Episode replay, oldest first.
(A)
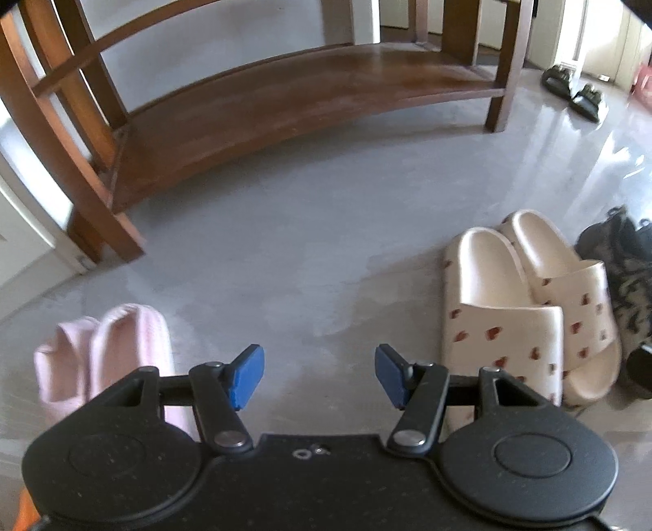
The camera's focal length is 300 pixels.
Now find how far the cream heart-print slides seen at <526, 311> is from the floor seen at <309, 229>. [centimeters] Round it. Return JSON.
{"value_cm": 25}
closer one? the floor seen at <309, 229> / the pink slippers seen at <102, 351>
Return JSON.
{"value": "pink slippers"}
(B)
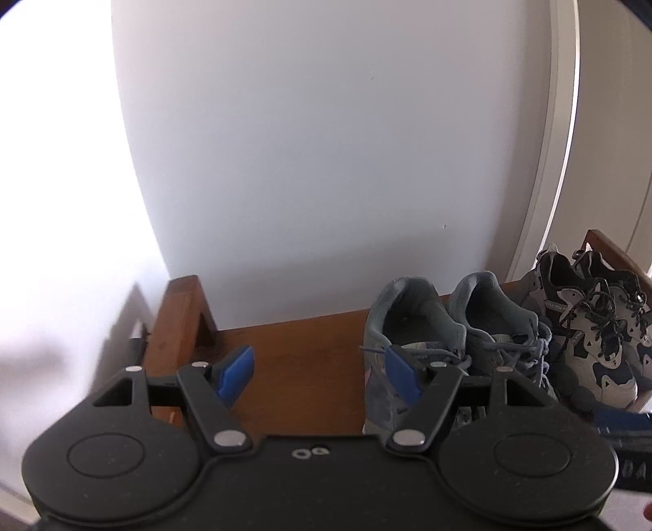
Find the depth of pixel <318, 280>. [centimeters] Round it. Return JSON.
{"value_cm": 47}
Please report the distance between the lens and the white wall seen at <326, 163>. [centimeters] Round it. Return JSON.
{"value_cm": 35}
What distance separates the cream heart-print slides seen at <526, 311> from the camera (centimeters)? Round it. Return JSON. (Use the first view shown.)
{"value_cm": 20}
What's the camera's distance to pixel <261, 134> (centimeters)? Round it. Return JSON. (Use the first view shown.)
{"value_cm": 32}
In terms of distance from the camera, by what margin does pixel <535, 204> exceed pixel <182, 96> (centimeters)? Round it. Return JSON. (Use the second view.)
{"value_cm": 15}
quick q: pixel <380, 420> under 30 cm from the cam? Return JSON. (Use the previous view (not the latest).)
{"value": true}
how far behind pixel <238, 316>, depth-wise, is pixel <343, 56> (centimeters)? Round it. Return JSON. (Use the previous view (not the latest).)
{"value_cm": 13}
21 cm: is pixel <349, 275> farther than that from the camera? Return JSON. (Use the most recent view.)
{"value": true}
